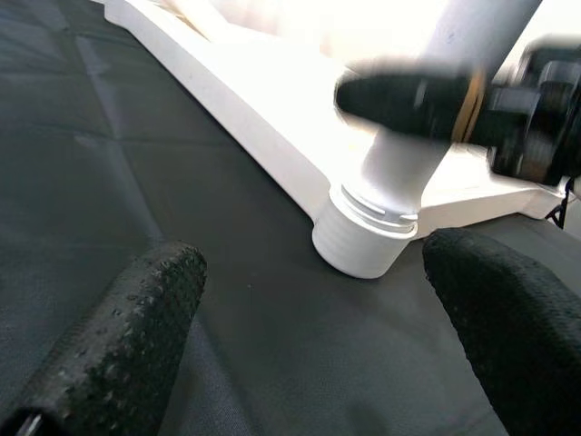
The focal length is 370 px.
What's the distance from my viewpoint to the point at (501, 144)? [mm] 142 millimetres.
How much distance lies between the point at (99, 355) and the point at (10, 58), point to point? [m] 0.345 metres.
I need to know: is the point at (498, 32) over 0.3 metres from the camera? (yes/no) No.
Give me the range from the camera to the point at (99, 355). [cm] 5.6 centimetres.
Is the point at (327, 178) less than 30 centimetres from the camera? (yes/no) Yes.
